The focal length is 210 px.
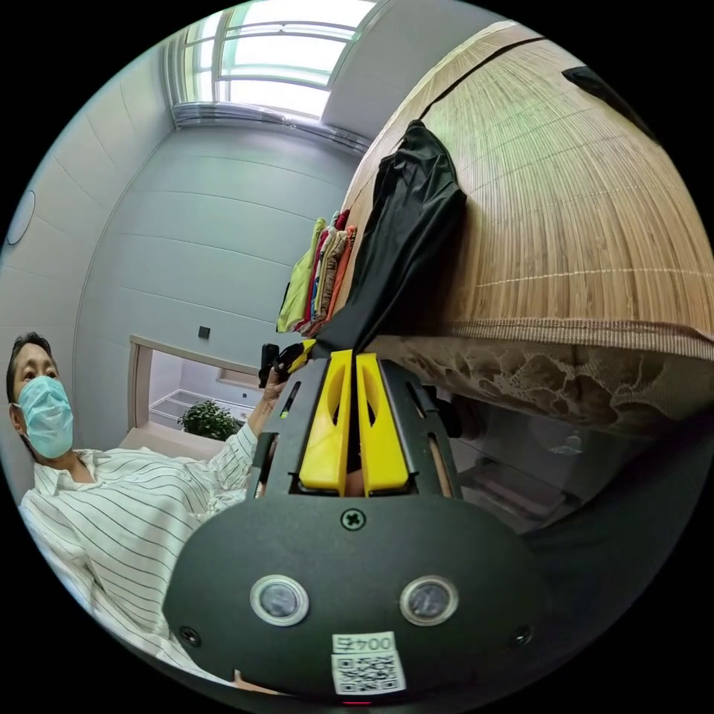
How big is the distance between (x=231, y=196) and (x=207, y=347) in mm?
1452

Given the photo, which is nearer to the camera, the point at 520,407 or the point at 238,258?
the point at 520,407

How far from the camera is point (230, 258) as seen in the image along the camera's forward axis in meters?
1.50

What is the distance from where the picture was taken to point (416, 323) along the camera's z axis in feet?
0.77

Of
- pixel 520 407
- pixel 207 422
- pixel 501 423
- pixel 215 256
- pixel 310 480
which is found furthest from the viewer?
pixel 207 422

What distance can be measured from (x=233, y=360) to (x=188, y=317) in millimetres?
571

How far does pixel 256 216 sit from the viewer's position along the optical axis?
1.50 m

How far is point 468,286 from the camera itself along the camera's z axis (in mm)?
172

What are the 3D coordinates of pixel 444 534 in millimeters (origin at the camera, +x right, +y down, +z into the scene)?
(22, 44, 40)

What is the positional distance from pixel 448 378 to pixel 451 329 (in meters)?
0.09

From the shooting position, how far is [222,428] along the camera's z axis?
7.668 feet

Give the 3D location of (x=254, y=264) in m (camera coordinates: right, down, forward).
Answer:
(-0.923, -0.870, 1.590)

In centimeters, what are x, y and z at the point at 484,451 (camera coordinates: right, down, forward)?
(47.2, 33.1, 65.7)

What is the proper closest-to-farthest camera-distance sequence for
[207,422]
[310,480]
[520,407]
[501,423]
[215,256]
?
[310,480], [520,407], [501,423], [215,256], [207,422]

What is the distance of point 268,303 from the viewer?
1.69 metres

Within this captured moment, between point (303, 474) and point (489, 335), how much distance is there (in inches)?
6.17

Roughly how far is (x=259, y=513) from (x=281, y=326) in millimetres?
888

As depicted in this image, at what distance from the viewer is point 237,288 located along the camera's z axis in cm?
157.2

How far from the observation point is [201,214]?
129.7 cm

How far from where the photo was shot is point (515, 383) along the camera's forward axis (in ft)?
0.52

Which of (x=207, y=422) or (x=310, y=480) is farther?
(x=207, y=422)

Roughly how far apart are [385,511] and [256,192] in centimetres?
238.7

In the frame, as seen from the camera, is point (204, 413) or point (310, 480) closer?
point (310, 480)
